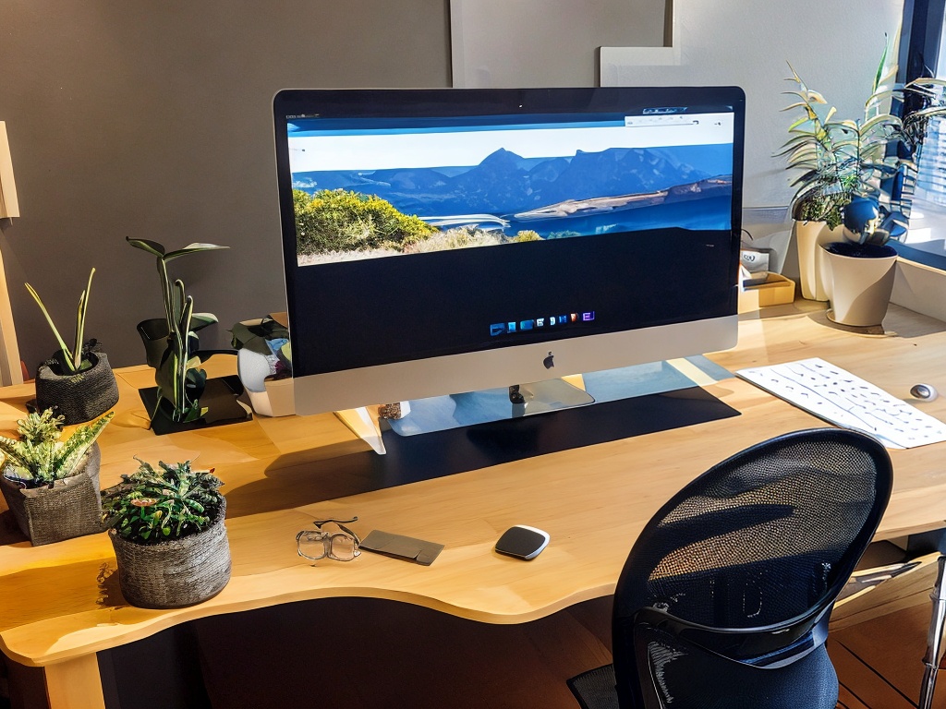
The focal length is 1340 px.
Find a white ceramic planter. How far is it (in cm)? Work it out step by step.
Location: (860, 284)
Edges: (855, 326), (867, 249)
Size in pixels = √((867 − 855)² + (326 − 249)²) = 78 px
Actual size ≈ 13.2 cm
Distance from the camera = focal length × actual size / size in pixels = 1340 × 13.2 / 78 = 226.8 cm
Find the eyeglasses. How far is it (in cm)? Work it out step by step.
Location: (329, 542)
Edges: (297, 543), (360, 540)
Size in pixels = √((360 − 297)² + (543 − 540)²) = 63 px
Actual size ≈ 7.9 cm
Distance from the camera = focal length × actual size / size in pixels = 1340 × 7.9 / 63 = 168.0 cm
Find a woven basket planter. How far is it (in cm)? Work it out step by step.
Location: (174, 567)
Edges: (118, 581), (229, 555)
Size in pixels = √((229 − 118)² + (581 − 555)²) = 114 px
Actual size ≈ 12.9 cm
Distance from the camera = focal length × actual size / size in pixels = 1340 × 12.9 / 114 = 151.6 cm
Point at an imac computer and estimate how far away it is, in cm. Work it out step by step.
Location: (504, 234)
Edges: (285, 261), (739, 208)
Size in pixels = √((739 − 285)² + (261 − 208)²) = 457 px
Actual size ≈ 63.8 cm
Distance from the camera = focal length × actual size / size in pixels = 1340 × 63.8 / 457 = 187.1 cm
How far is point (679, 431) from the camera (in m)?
1.910
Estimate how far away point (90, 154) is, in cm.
230.8
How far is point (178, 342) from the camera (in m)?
1.946
